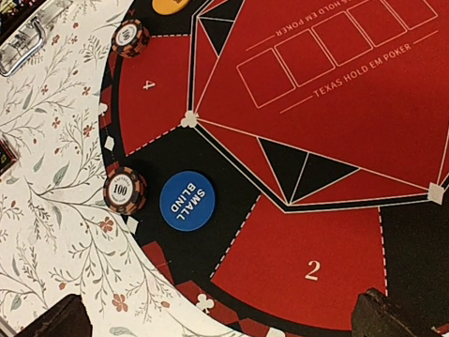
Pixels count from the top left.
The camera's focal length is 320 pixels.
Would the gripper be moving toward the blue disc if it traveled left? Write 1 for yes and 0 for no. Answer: 1
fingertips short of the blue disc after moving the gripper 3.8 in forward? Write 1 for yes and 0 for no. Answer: 1
